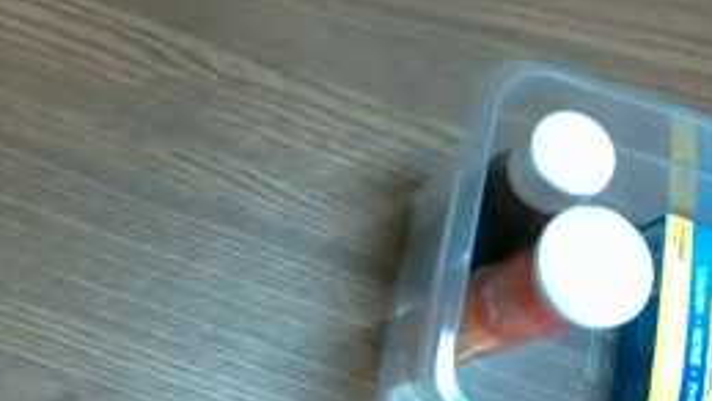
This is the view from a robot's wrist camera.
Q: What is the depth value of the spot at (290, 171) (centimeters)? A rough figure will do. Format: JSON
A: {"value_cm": 39}
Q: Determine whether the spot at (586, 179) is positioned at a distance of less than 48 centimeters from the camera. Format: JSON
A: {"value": true}
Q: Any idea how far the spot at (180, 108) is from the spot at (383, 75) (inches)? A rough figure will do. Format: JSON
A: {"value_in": 4}
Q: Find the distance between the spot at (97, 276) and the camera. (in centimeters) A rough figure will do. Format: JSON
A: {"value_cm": 35}
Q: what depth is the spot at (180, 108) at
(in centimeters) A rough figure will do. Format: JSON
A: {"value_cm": 38}
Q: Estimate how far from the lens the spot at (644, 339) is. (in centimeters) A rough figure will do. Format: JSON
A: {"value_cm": 38}
